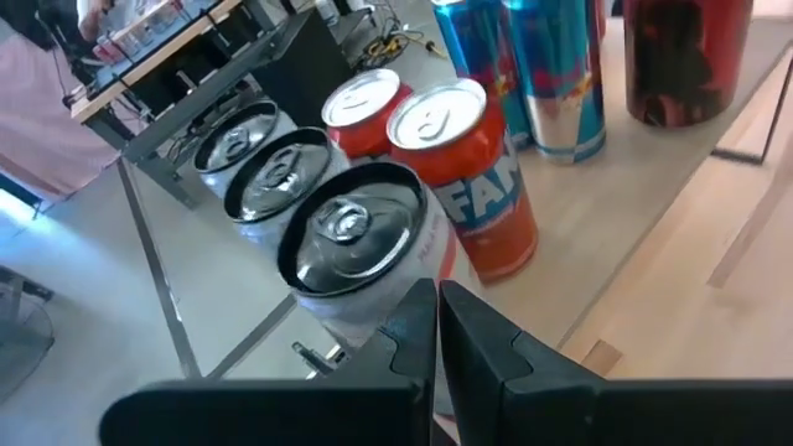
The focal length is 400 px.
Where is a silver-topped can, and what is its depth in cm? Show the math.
Location: (254, 124)
Opposite edges: (201, 178), (277, 105)
Span in pixels = √((277 - 201)² + (178 - 105)²) = 105 px
Real span ≈ 5.4 cm
Distance = focal length × real span / span in pixels = 400 × 5.4 / 105 = 20.6 cm
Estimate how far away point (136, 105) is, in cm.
254.0
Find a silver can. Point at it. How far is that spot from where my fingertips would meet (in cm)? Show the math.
Where the fingertips would meet: at (437, 296), depth ≈ 11.0 cm
Silver can: at (369, 239), depth ≈ 12.2 cm
Ahead = object depth - fingertip depth = 12.2 - 11.0 = 1.2 cm
Right of the fingertips ≈ -1.9 cm
Down from the fingertips ≈ -1.5 cm
Straight-line distance = √(ahead² + right² + down²) = √(1.2² + (-1.9)² + (-1.5)²) = 2.7 cm
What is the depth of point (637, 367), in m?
0.327
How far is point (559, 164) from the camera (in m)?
0.302
